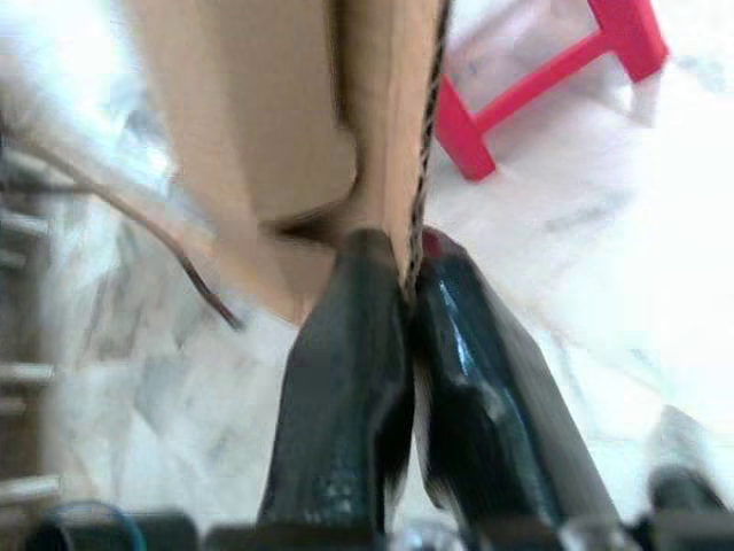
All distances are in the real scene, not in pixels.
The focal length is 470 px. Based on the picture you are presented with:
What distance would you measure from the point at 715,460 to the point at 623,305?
21.0cm

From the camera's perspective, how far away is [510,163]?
2.820 ft

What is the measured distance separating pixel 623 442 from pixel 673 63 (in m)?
0.578

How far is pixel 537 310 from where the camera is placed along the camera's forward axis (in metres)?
0.734

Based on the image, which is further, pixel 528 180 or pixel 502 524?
pixel 528 180

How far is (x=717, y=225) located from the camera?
612 mm

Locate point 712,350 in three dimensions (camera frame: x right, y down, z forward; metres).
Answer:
(0.428, 0.094, 0.572)

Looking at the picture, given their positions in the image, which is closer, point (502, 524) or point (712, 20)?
point (502, 524)

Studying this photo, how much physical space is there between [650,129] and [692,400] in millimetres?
408

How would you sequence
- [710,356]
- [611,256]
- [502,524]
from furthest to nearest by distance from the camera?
1. [611,256]
2. [710,356]
3. [502,524]

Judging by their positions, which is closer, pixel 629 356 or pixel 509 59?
pixel 629 356

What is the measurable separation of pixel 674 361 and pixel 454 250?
65.6 centimetres

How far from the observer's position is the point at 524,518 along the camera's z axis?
2.40 inches

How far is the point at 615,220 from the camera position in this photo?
27.58 inches

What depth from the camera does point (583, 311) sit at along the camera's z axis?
2.252 feet

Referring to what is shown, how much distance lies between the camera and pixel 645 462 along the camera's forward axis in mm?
584

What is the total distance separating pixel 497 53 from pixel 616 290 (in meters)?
0.511

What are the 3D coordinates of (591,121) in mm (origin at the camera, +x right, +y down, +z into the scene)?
(379, -260, 781)

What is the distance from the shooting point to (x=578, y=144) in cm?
78.4

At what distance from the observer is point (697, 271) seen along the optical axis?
0.608m

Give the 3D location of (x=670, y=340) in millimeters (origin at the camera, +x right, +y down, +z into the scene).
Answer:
(396, 86, 605)

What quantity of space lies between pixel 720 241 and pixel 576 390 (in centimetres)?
27.2

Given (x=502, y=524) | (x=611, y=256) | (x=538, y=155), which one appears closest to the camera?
(x=502, y=524)
